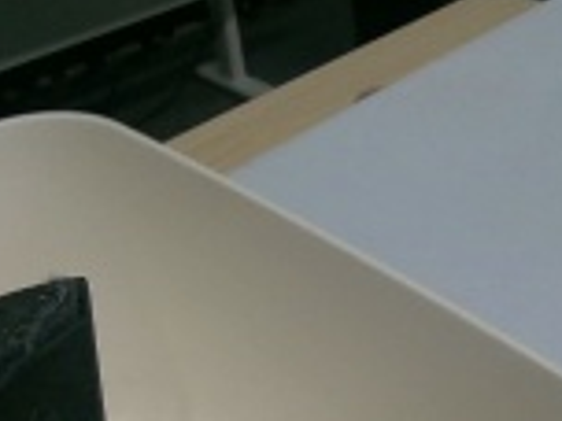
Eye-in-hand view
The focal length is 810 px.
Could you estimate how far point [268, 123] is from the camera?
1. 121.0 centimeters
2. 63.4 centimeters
2
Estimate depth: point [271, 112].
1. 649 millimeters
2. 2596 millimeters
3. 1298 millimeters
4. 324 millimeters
1
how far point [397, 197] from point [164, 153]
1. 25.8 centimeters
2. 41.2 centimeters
1
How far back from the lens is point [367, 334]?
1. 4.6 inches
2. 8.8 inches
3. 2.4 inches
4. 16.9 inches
2
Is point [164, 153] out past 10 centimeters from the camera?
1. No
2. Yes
2
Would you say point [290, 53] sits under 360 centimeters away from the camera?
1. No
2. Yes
2
